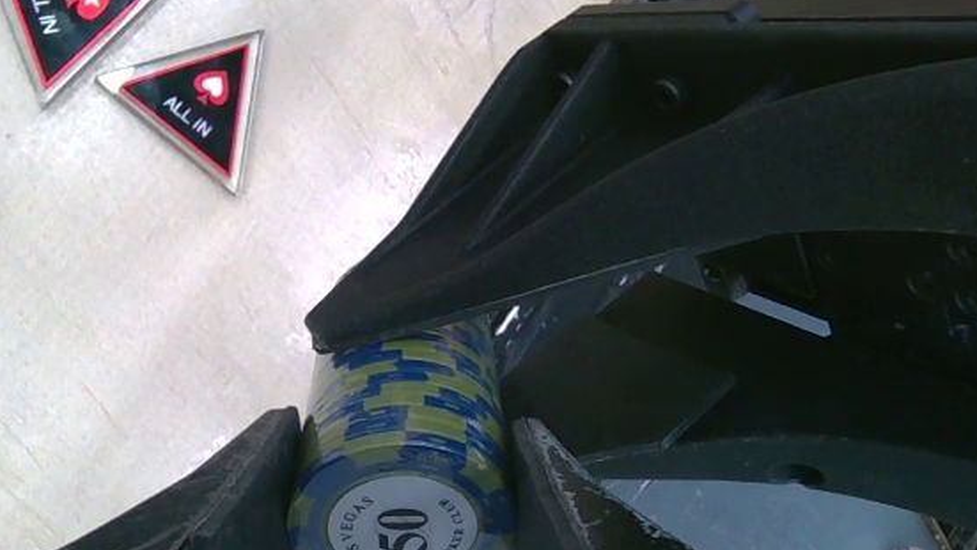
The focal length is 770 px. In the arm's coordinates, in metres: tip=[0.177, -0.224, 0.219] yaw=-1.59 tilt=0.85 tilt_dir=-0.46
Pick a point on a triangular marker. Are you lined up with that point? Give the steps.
Triangular marker: at (188, 91)
Going straight down, the gripper lands at: (408, 430)
Gap right in the picture: about -0.011 m
Gap up in the picture: about 0.095 m
Picture right, in the arm's axes = (cos(yaw), sin(yaw)) = (cos(-1.59), sin(-1.59)) = (-0.019, -1.000)
Picture up, in the arm's axes = (-sin(yaw), cos(yaw)) = (1.000, -0.019)
Move = gap right * picture right + gap up * picture up = -0.011 * (-0.019, -1.000) + 0.095 * (1.000, -0.019) = (0.095, 0.009) m
Target = tip + move = (0.177, -0.224) + (0.095, 0.009) = (0.272, -0.215) m
Length of the move = sqrt(0.095^2 + 0.009^2) = 0.095 m
Lined up (within 0.02 m)? 0.095 >= 0.02, so no
